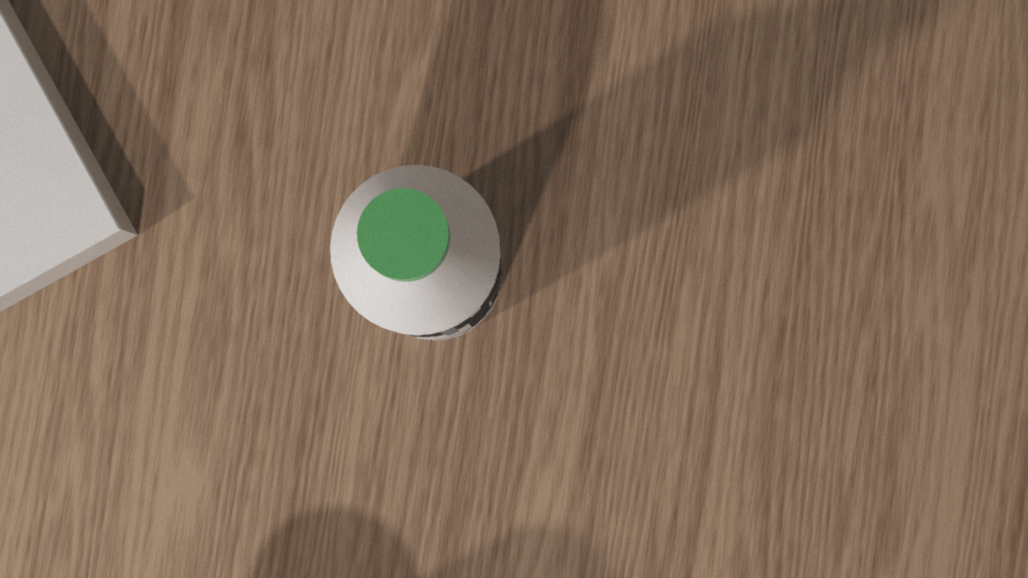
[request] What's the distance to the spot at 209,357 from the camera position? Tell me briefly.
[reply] About 59.8 cm.
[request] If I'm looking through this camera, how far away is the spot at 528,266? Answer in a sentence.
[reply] Its depth is about 60.1 cm.
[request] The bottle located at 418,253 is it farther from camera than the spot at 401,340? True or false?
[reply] false
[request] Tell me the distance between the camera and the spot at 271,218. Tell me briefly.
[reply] Around 60.2 cm.
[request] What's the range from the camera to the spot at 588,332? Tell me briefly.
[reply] Maybe 59.9 cm.
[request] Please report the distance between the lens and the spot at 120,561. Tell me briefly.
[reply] About 59.3 cm.
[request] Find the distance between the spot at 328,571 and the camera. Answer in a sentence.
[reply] The camera is 59.3 cm from the spot at 328,571.
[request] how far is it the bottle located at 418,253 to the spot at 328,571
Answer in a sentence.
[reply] That's roughly 23.2 cm.
